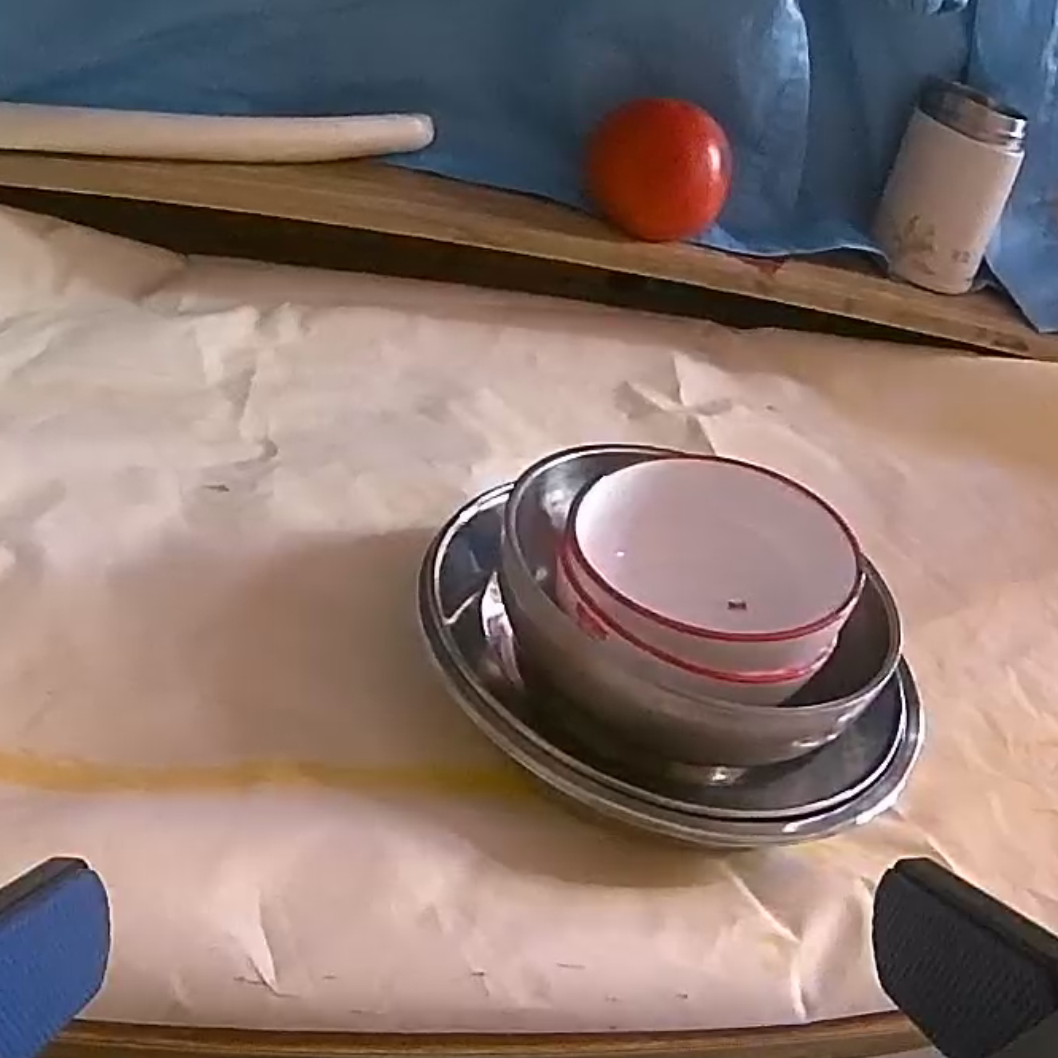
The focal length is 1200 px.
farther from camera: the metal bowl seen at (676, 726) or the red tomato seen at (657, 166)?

The red tomato is more distant.

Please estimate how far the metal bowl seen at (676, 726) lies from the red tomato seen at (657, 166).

It comes to 32.2 centimetres.

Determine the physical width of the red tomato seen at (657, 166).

Approximately 6.9 centimetres.

